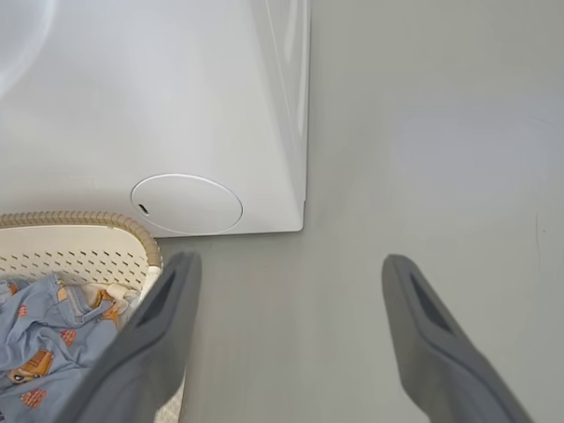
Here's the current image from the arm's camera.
Query: Is the round white filter cover at (187, 203) less than 0.2 m away from where the picture was taken?
Result: no
Query: Which of the clothes at (24, 351) and pixel (438, 164) is at the greater distance from the camera? Tell me briefly.
Result: My answer is pixel (438, 164).
Query: I'm checking: pixel (537, 195) further than 1 m from the camera?
Result: no
